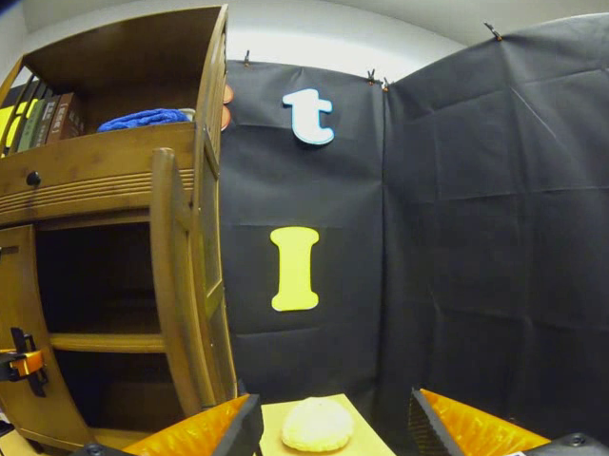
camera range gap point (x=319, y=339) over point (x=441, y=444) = 93 cm
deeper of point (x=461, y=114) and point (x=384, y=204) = point (x=384, y=204)
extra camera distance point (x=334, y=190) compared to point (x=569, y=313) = 62 cm
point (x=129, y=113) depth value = 75 cm
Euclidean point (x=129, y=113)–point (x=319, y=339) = 106 cm
